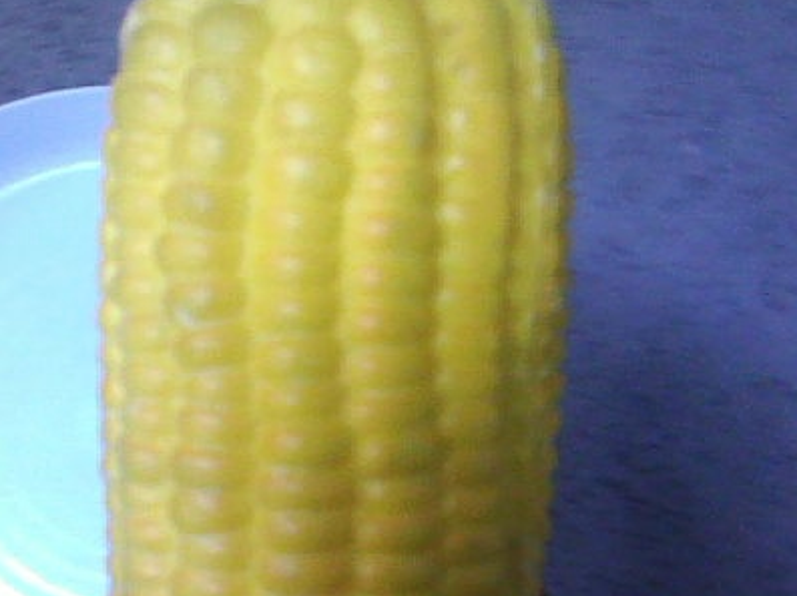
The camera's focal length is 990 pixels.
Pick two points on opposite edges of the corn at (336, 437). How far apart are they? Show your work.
True span ≈ 4.1 cm
Endpoints: (107, 437), (553, 437)
Apparent span = 553 - 107 = 446 px
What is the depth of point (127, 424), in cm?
8.7
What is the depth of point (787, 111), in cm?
28.0
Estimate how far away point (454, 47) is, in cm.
8.3
